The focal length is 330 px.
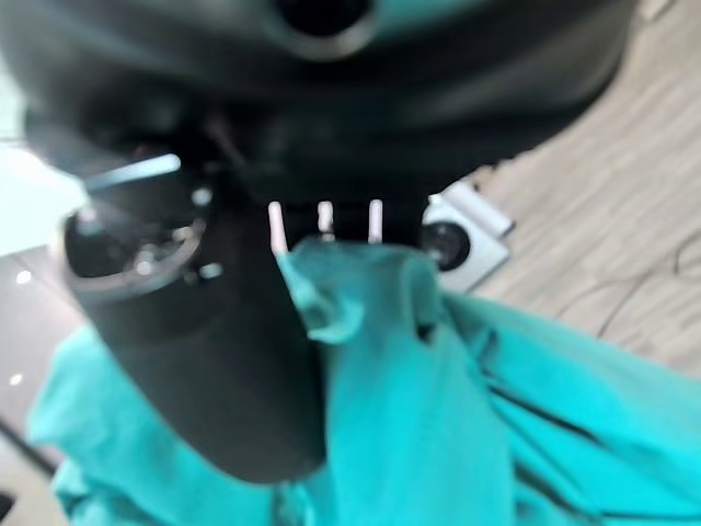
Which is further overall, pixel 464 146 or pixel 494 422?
pixel 494 422

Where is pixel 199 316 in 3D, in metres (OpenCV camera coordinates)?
(-0.028, 0.008, 0.061)

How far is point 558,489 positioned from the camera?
3.77 inches

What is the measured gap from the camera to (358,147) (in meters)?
0.06

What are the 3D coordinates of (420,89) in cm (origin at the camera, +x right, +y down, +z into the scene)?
(1.1, -2.9, 5.1)

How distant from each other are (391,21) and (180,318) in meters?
0.06

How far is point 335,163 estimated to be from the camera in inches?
2.51

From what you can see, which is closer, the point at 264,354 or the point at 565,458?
the point at 264,354

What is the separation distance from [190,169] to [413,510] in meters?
0.09

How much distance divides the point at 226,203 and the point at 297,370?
4.1 cm

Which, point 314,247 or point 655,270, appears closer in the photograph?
point 314,247

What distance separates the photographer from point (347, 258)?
0.10 m

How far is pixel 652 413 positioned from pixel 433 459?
0.231 ft

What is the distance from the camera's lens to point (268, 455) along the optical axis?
0.08m

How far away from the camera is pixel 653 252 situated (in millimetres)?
1046

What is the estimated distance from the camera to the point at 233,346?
6.6 cm

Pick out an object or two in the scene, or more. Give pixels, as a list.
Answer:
- cloth [470, 427]

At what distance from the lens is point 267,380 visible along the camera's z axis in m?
0.07
